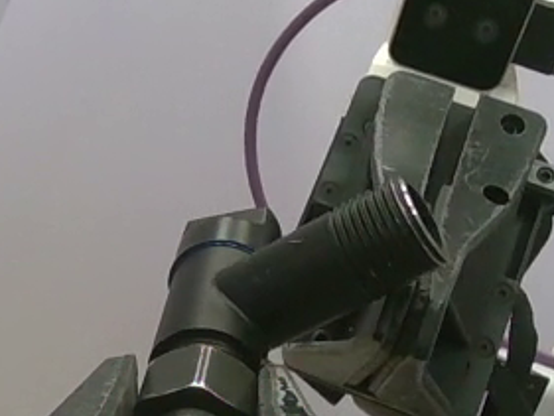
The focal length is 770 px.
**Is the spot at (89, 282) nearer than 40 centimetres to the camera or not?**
No

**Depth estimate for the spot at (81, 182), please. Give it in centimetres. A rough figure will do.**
94 centimetres

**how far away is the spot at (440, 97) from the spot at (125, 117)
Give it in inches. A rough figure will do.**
29 inches

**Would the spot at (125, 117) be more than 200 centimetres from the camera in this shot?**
No

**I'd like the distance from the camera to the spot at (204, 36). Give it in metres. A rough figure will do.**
0.92 metres

